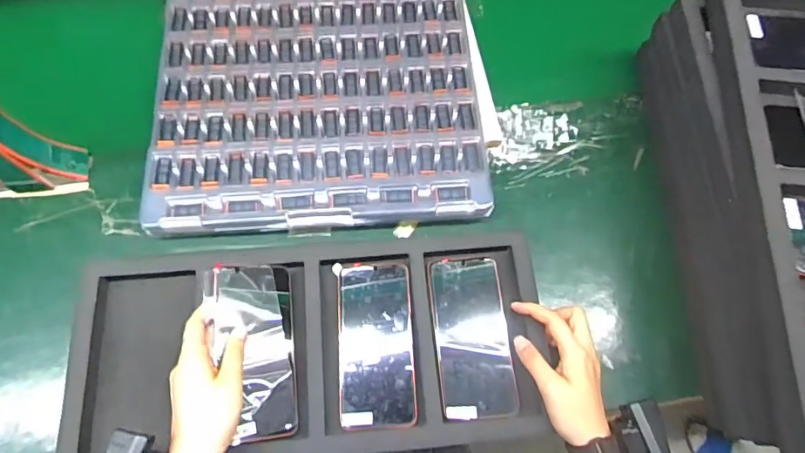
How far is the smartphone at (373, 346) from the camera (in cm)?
53.1
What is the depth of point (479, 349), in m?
0.54
